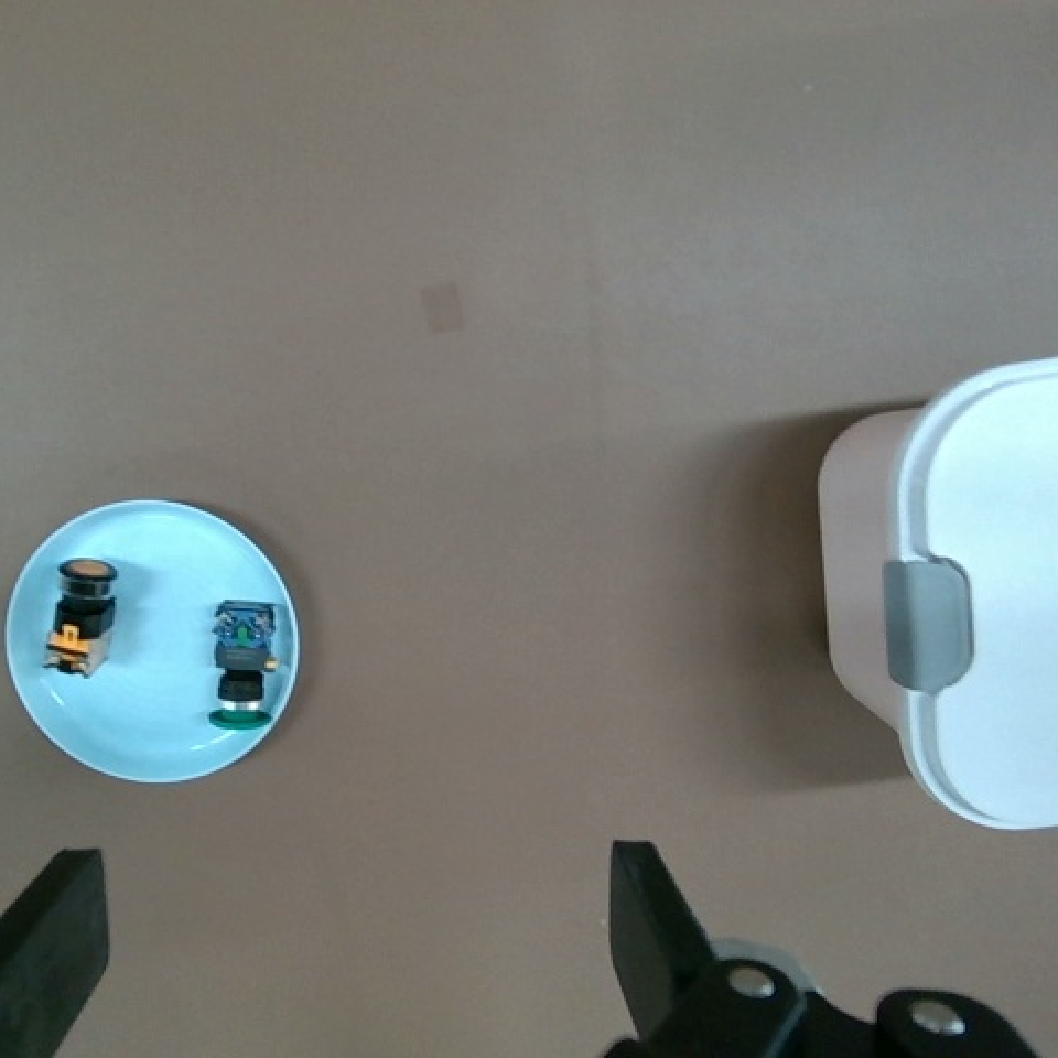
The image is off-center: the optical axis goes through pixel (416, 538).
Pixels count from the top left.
Question: Tell me the x, y and z of the component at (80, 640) as seen from the camera, in mm, with x right, y down, z forward.
Answer: -207, 63, 524

